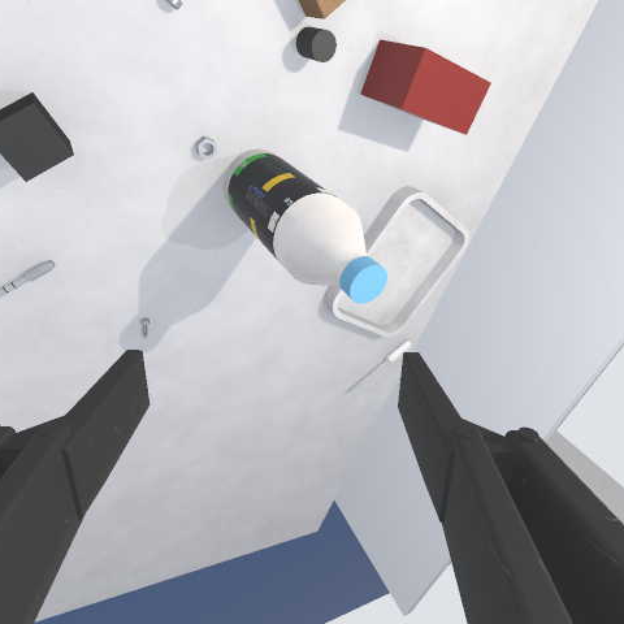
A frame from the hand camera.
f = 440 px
You're trying to reach the bolt seen at x=144, y=325. Move left or right? Answer in JSON. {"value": "left"}
How far in front of the tool tip does the bottle seen at x=302, y=225 sit along the tool axis, ignoring sideways offset? I need it in cm. Answer in JSON. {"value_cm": 17.1}
To get the cube seen at x=27, y=137 straight ahead of the gripper, up or down in its camera view? Answer in JSON. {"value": "up"}
Tell me the gap between the fingertips and the cylinder seen at x=316, y=43. I need it in cm. Answer in JSON. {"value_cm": 31.4}
